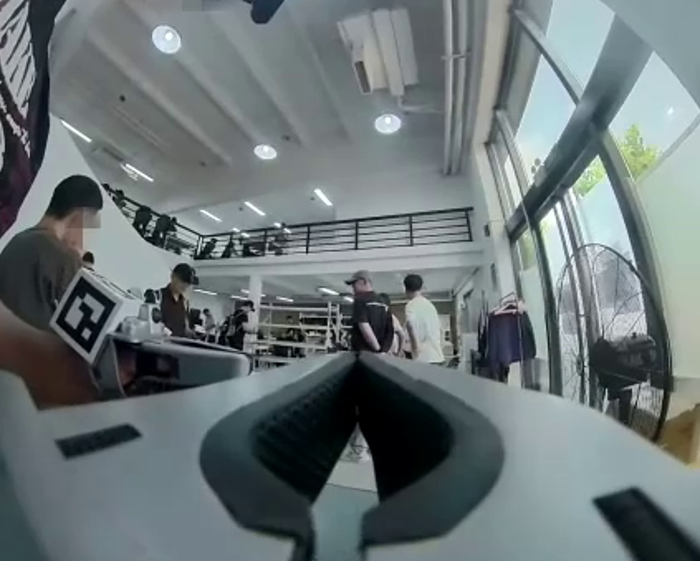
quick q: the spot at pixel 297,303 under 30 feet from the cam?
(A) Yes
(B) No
A
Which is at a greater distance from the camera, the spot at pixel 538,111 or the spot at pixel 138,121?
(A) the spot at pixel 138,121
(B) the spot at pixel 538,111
A
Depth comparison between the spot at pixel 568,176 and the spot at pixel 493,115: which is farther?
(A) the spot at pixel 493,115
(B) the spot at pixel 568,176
A
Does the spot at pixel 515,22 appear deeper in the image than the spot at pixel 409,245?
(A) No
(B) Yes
A
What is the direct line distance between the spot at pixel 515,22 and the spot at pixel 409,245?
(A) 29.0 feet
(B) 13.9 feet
B
